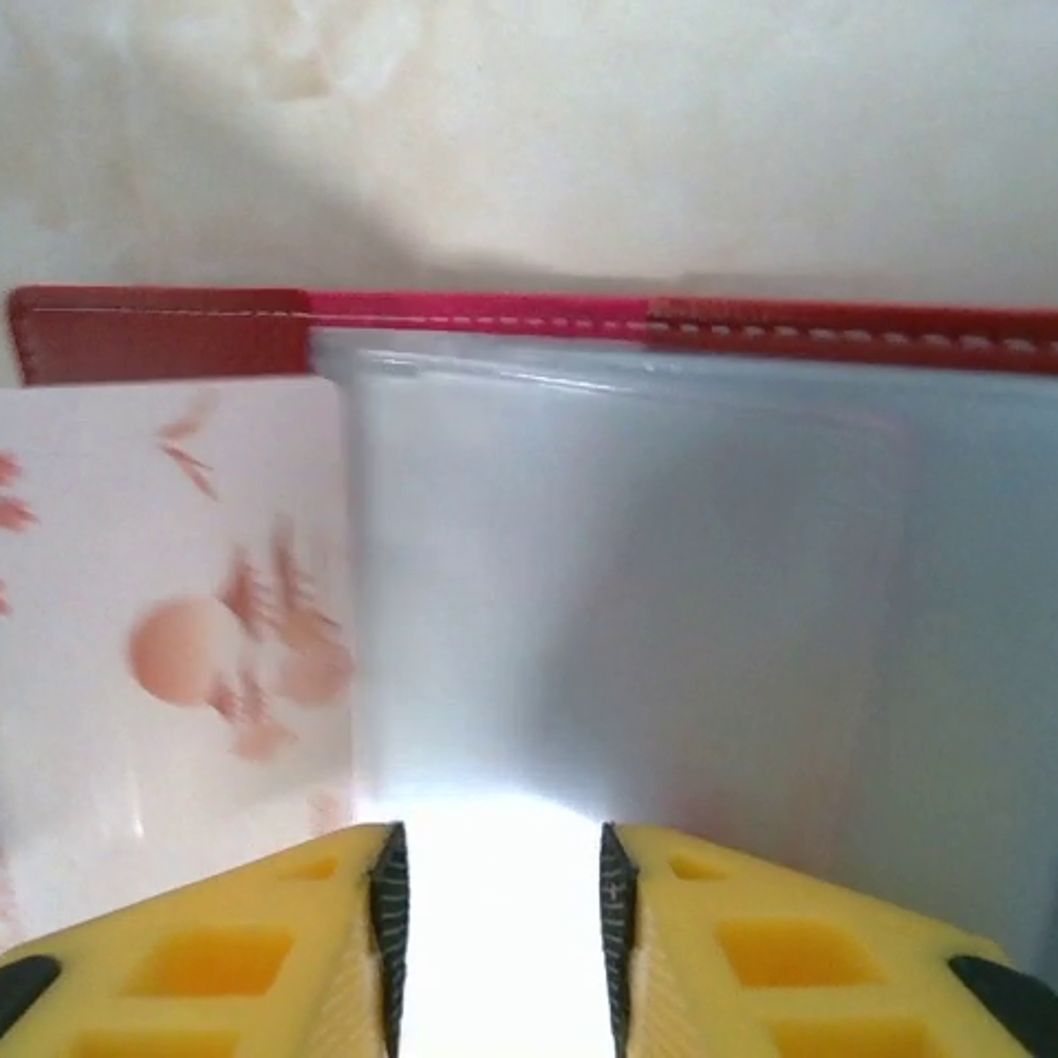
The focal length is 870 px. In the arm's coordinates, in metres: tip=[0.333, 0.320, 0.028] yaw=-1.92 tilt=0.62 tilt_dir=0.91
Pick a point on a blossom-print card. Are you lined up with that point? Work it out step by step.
Blossom-print card: at (82, 596)
Where the gripper would land if it went straight down: (556, 818)
Offset right in the picture ≈ -0.040 m
Offset up in the picture ≈ 0.029 m
Picture right, in the arm's axes = (cos(yaw), sin(yaw)) = (cos(-1.92), sin(-1.92)) = (-0.342, -0.940)
Picture up, in the arm's axes = (-sin(yaw), cos(yaw)) = (0.940, -0.342)
Move = offset right × picture right + offset up × picture up = -0.040 × (-0.342, -0.940) + 0.029 × (0.940, -0.342) = (0.041, 0.028) m
New position = tip + move = (0.333, 0.320) + (0.041, 0.028) = (0.374, 0.348) m
Distance to move = √(0.041² + 0.028²) = 0.050 m
Lined up (within 0.02 m)? 0.050 ≥ 0.02, so no
